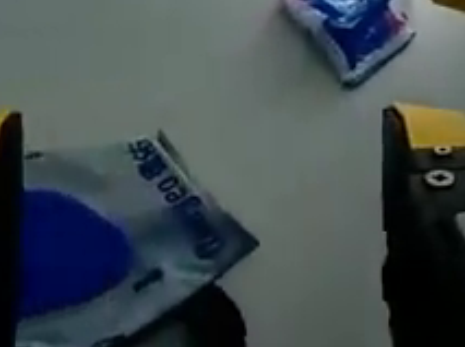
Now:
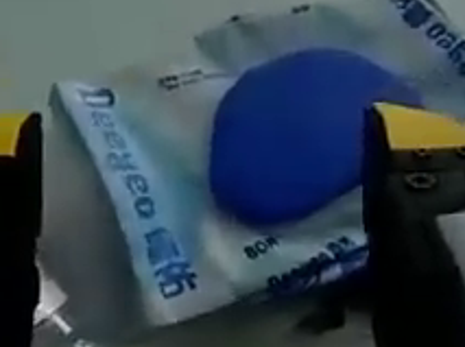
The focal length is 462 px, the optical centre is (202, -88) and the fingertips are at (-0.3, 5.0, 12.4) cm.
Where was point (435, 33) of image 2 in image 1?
[167, 186]
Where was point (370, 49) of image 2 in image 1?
[94, 196]
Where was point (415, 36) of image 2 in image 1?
[146, 187]
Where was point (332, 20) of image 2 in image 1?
[64, 167]
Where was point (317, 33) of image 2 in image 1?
[47, 177]
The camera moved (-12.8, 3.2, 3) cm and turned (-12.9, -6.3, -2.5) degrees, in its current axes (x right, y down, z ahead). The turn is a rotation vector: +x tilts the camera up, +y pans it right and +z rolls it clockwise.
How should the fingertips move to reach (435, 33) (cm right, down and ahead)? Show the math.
In image 1: (167, 186)
Lens distortion: too large to triangulate
Depth ≈ 22.7 cm
Right of the camera ≈ 12.9 cm
Down from the camera ≈ 6.7 cm
From the fingertips = (right, down, depth) - fingertips = (12.9, 6.7, 22.7) - (-0.3, 5.0, 12.4) = (13.2, 1.7, 10.3) cm
Would closing now pinch that exact spot? no
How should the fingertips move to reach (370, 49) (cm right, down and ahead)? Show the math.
In image 1: (94, 196)
Lens distortion: too large to triangulate
Depth ≈ 22.1 cm
Right of the camera ≈ 8.7 cm
Down from the camera ≈ 7.1 cm
From the fingertips = (right, down, depth) - fingertips = (8.7, 7.1, 22.1) - (-0.3, 5.0, 12.4) = (9.0, 2.1, 9.7) cm
Would closing now pinch that exact spot? no
